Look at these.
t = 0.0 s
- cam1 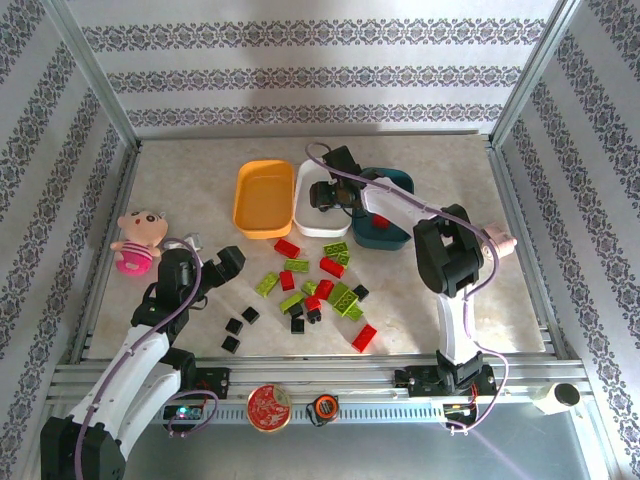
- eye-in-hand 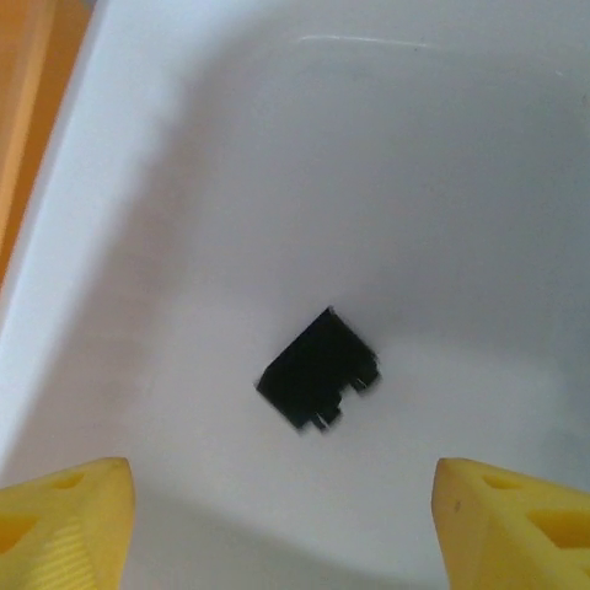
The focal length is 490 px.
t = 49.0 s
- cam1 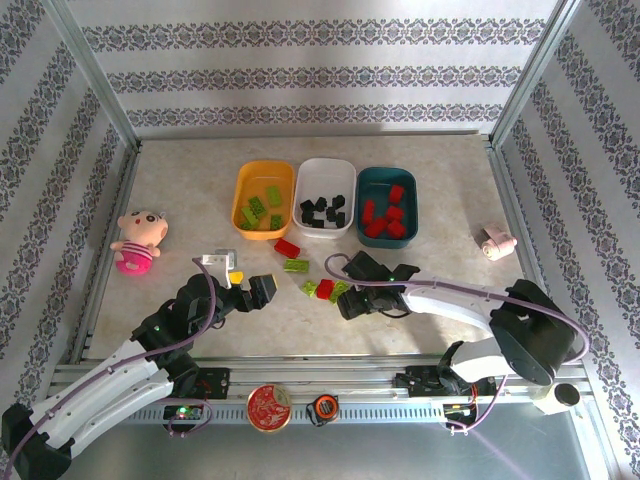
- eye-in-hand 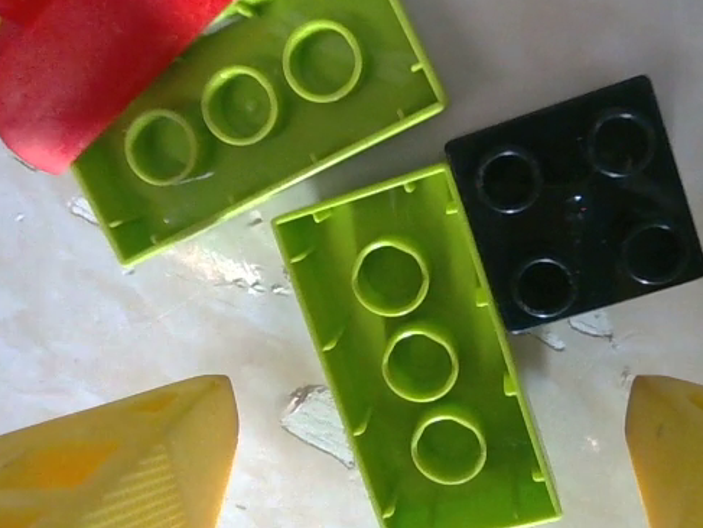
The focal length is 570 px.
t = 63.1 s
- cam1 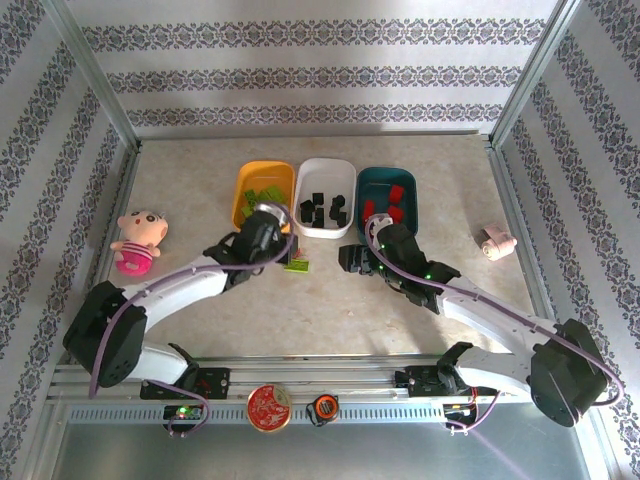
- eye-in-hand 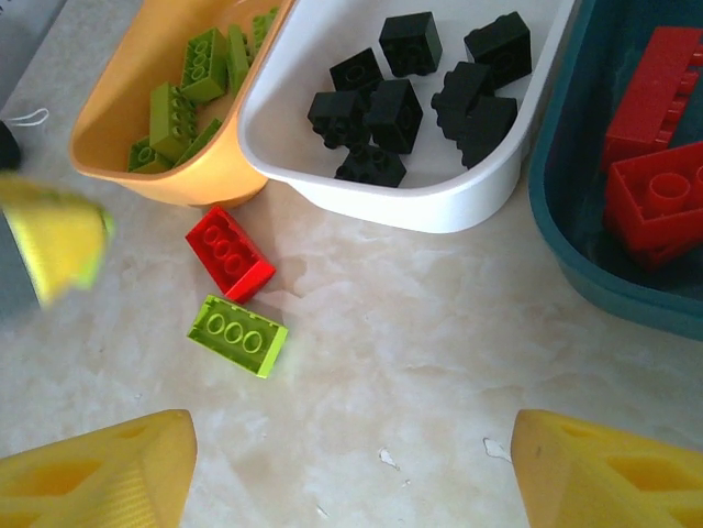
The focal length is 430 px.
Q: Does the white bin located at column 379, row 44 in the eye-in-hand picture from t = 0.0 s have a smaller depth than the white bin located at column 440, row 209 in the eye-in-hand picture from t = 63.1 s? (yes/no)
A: Yes
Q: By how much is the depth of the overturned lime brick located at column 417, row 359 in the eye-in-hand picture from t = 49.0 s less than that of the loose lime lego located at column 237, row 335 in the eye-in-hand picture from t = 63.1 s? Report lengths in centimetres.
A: 16.2 cm
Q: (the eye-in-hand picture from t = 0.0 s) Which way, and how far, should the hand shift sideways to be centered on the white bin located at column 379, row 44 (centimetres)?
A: Right by 3.5 cm
